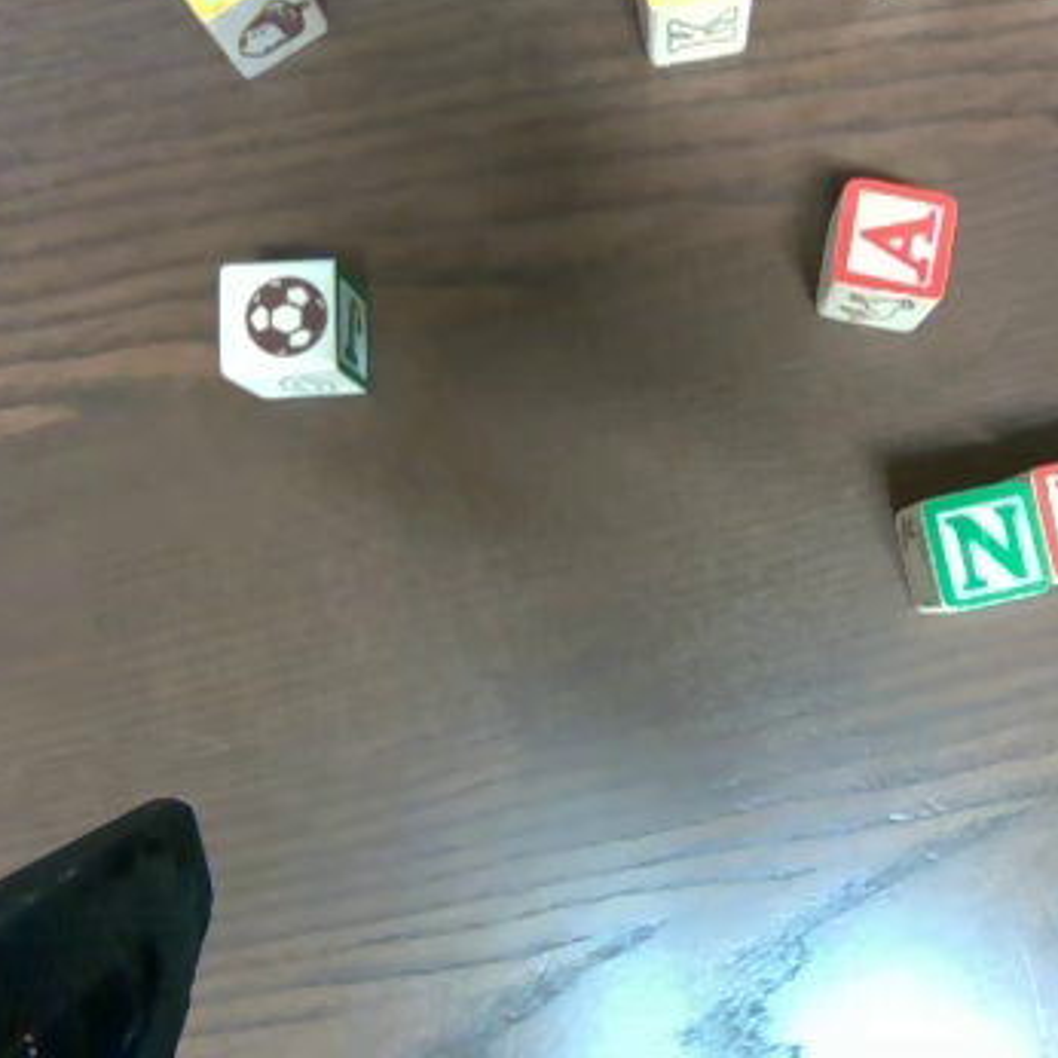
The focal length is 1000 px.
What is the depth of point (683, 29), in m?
0.278
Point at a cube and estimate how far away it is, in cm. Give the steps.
Pixel: (692, 22)
Endpoints: (640, 12), (750, 12)
Apparent size = 750 - 640 = 110 px
Physical size ~ 3.1 cm
Distance = focal length * physical size / apparent size = 1000 * 3.1 / 110 = 28.2 cm
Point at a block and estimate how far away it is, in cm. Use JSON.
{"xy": [292, 304], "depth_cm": 25.4}
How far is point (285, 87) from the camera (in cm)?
29.4
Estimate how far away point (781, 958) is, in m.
0.269
